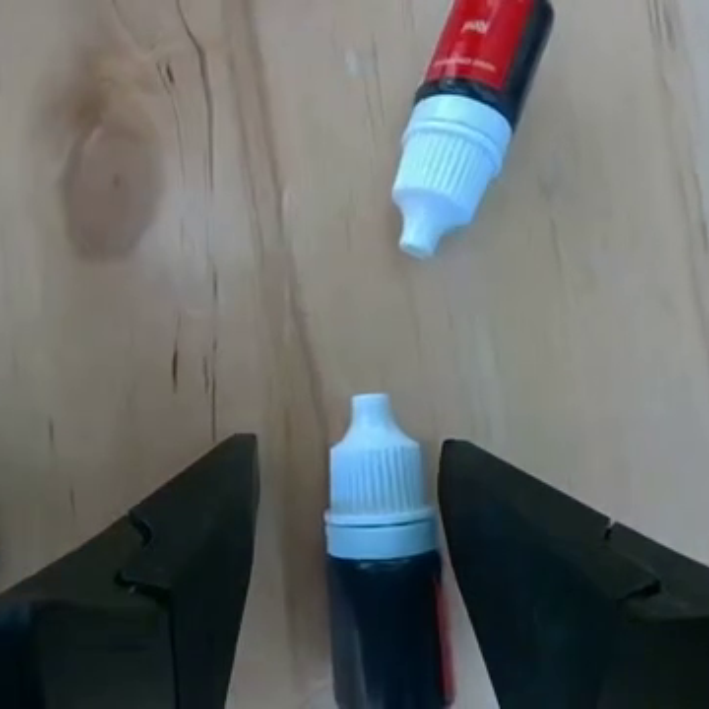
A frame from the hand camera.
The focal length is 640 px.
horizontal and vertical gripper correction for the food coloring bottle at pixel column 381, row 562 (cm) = 0.2 to the right, 0.4 down
